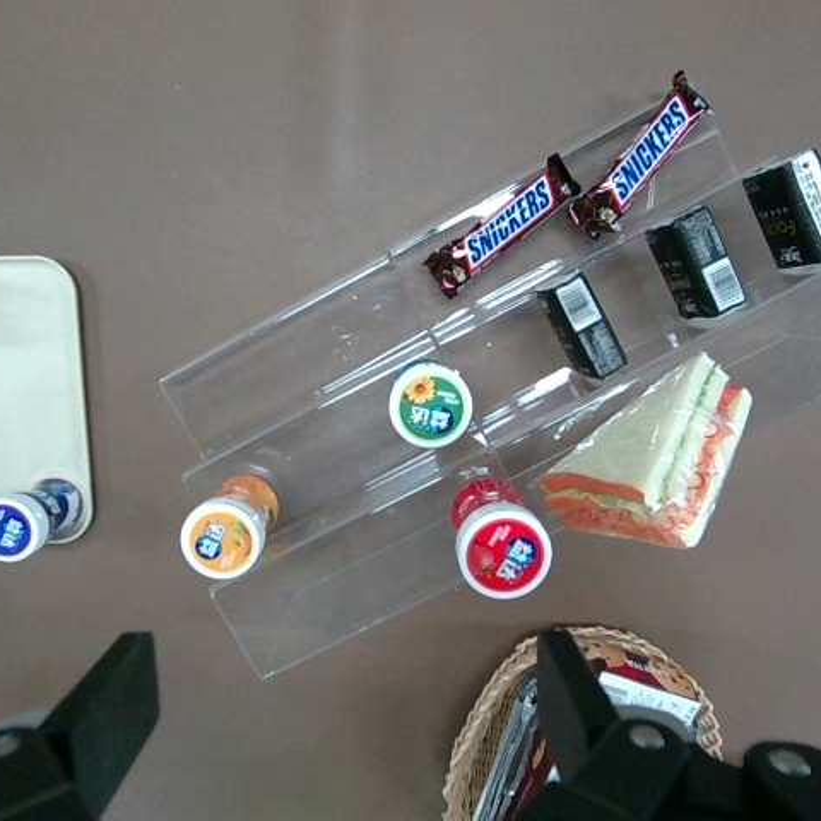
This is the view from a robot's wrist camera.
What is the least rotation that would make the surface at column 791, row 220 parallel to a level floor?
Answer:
80 degrees
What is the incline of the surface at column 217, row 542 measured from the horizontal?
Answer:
1 degree
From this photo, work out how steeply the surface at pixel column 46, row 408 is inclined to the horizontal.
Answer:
0 degrees
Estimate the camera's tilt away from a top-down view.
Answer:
8 degrees
